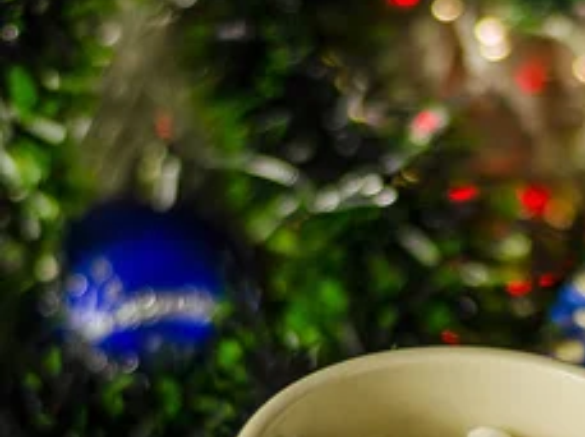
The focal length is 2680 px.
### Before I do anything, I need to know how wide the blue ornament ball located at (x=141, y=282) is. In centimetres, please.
~3.8 cm

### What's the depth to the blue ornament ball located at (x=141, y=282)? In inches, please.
~23.6 in

